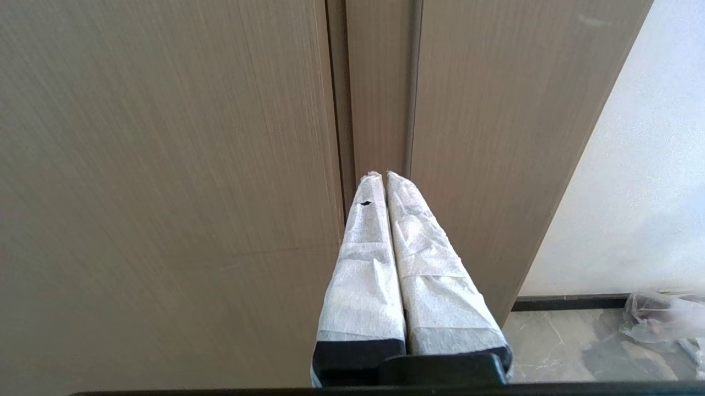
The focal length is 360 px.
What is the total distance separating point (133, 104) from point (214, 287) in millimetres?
240

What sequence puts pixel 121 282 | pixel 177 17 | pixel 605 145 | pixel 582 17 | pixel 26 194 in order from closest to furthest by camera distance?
1. pixel 177 17
2. pixel 582 17
3. pixel 26 194
4. pixel 121 282
5. pixel 605 145

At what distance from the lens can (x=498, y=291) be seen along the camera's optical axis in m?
0.543

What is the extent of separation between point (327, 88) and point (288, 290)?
10.36 inches

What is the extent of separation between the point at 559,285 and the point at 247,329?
27.07 inches

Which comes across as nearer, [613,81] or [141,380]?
[613,81]

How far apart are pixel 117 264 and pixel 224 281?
0.386 ft

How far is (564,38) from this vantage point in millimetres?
294

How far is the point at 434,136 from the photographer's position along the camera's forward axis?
0.355 meters

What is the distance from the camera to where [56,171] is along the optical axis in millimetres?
314

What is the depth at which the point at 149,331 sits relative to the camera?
0.508m

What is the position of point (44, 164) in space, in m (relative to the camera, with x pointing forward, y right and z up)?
(0.309, -0.266, 0.034)

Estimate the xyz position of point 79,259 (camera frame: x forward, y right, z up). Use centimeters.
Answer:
(39.6, -30.4, -6.1)

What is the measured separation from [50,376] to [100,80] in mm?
608

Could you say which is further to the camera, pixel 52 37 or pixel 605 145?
pixel 605 145

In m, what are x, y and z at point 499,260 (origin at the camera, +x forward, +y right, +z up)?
(0.489, 0.197, -0.076)

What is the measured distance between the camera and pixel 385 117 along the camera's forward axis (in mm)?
357

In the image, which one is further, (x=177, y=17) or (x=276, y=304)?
(x=276, y=304)

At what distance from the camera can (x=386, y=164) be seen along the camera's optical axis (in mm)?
394

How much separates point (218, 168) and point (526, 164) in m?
0.307

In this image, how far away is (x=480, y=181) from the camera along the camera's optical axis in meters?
0.395

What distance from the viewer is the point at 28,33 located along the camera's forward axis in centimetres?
23.8

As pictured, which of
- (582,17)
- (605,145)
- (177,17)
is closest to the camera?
(177,17)
